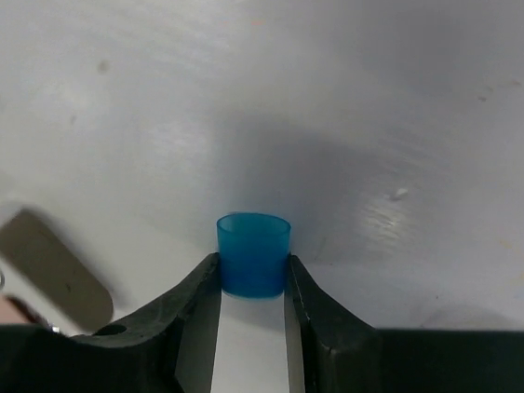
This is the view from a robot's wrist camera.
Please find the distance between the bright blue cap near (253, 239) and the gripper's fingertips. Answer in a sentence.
The distance separating the bright blue cap near (253, 239) from the fingertips is 20 mm.
